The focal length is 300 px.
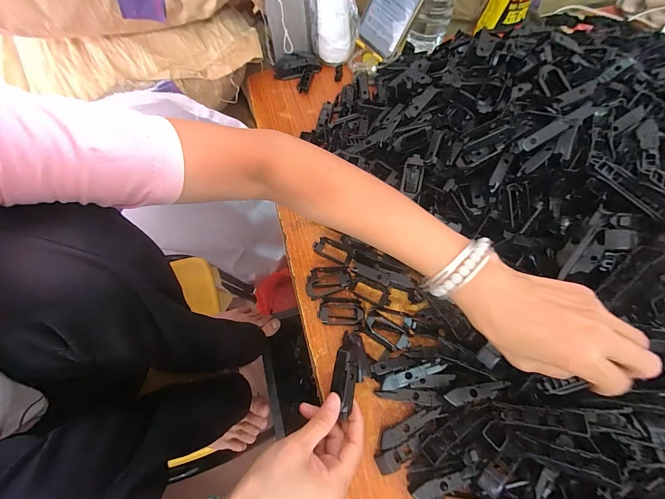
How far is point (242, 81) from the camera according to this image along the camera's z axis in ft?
1.659

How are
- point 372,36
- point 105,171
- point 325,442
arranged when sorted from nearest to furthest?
point 105,171, point 325,442, point 372,36

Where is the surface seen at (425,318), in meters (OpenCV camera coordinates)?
(0.101, 0.074, 0.322)

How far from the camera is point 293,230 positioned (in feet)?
1.261

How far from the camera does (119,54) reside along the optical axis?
1.524 feet

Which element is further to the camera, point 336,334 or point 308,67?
point 308,67

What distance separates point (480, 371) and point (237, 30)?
0.586m

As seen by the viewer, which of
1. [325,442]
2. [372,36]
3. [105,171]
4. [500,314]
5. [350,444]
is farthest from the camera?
[372,36]

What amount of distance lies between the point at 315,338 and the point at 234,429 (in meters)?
0.237

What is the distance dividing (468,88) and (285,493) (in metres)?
0.424

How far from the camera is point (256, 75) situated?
49.8cm

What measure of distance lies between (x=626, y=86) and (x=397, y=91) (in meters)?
0.253

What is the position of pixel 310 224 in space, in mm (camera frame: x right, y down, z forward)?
(-29, -33, 388)

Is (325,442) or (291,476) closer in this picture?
(291,476)

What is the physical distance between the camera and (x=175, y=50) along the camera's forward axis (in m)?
0.474

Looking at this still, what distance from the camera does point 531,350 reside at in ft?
0.679

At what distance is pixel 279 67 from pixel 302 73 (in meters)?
0.040

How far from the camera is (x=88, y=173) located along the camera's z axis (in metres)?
0.180

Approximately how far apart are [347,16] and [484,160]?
320mm

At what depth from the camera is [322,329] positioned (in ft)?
1.091

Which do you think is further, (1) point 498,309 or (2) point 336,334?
(2) point 336,334

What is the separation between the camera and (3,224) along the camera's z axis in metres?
0.176

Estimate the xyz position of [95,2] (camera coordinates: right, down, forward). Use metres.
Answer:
(-0.297, -0.310, 0.372)
